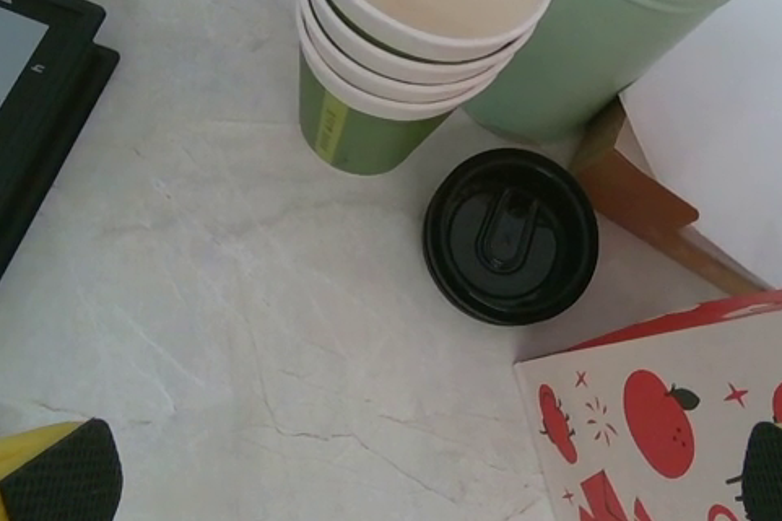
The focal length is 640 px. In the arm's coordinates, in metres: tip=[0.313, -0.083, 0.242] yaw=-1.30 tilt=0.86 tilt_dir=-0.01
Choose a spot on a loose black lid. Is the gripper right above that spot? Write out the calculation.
Loose black lid: at (511, 235)
Where the gripper would land: (281, 459)
Error right in the picture ≈ 0.110 m
Error up in the picture ≈ 0.111 m
Picture right, in the arm's axes = (cos(yaw), sin(yaw)) = (cos(-1.30), sin(-1.30)) = (0.267, -0.964)
Picture up, in the arm's axes = (-sin(yaw), cos(yaw)) = (0.964, 0.267)
Move = error right × picture right + error up × picture up = 0.110 × (0.267, -0.964) + 0.111 × (0.964, 0.267) = (0.136, -0.076) m
Target = tip + move = (0.313, -0.083) + (0.136, -0.076) = (0.449, -0.159) m
Distance to move = √(0.136² + (-0.076)²) = 0.156 m
Lined up (within 0.02 m)? 0.156 ≥ 0.02, so no
